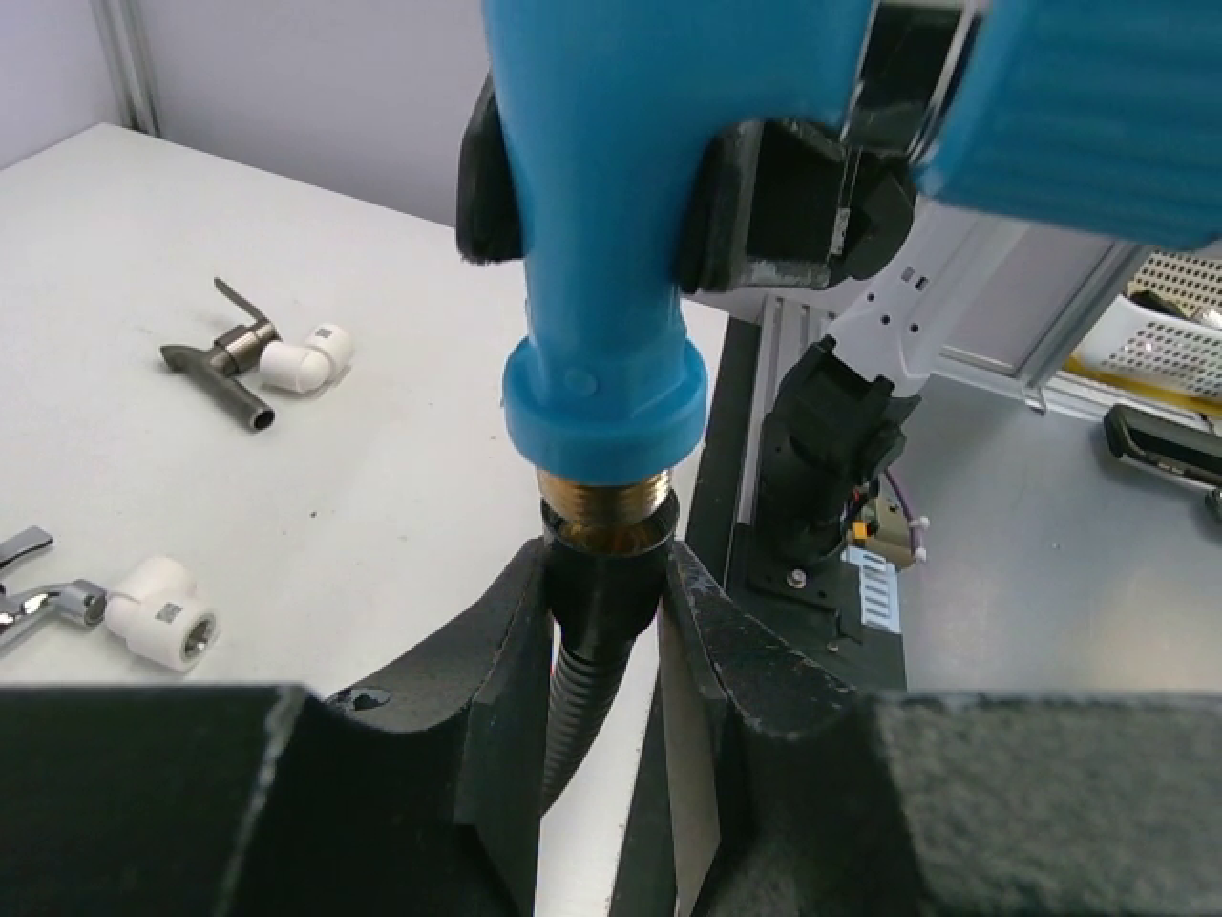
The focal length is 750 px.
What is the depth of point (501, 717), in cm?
7.8
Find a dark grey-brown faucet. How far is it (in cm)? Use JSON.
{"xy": [214, 367], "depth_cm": 55.5}
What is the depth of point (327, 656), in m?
0.440
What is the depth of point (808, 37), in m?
0.059
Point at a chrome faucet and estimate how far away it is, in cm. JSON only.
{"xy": [79, 600], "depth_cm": 41.2}
